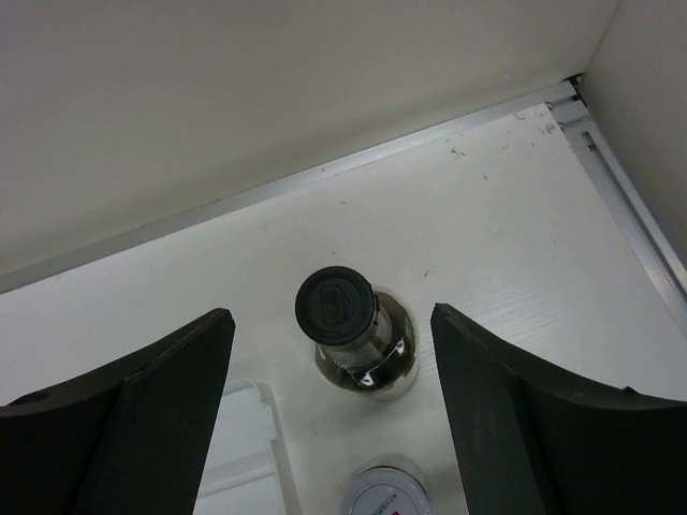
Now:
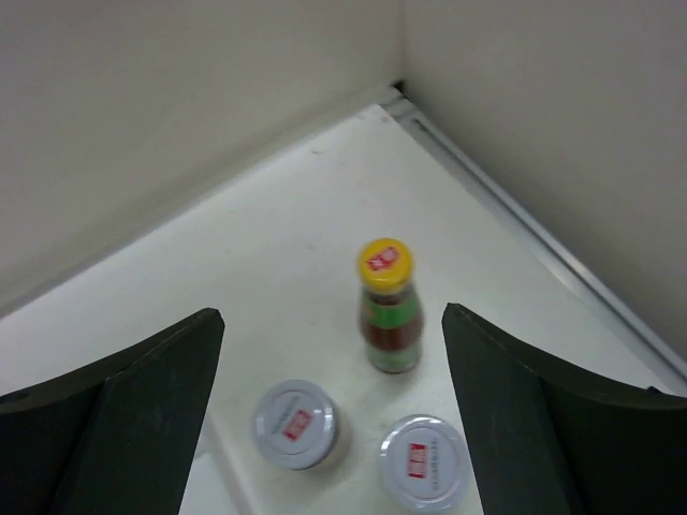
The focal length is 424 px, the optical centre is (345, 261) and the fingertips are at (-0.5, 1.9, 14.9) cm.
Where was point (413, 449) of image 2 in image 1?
out of view
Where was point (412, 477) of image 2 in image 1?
out of view
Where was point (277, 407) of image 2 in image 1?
[370, 504]
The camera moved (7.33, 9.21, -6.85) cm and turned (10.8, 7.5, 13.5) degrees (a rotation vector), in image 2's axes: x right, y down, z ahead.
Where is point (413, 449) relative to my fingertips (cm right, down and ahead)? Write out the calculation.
In image 1: out of view, so can't triangulate
Estimated depth: about 28.4 cm
Right of the camera = (x - centre x) * depth / focal length = (413 - 345) * 28.4 / 424 = 4.6 cm
Down from the camera = (y - centre y) * depth / focal length = (449 - 261) * 28.4 / 424 = 12.6 cm
Offset = (right, down, depth) - fingertips = (4.6, 12.6, 28.4) - (-0.5, 1.9, 14.9) = (5.1, 10.7, 13.5) cm
If I closed now, would that point be between the fingertips? no
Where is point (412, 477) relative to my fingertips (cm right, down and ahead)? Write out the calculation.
In image 1: out of view, so can't triangulate
Estimated depth: about 27.7 cm
Right of the camera: about 4.4 cm
Down from the camera: about 14.3 cm
Offset = (right, down, depth) - fingertips = (4.4, 14.3, 27.7) - (-0.5, 1.9, 14.9) = (4.9, 12.4, 12.8) cm
If I closed now, would that point be between the fingertips? no
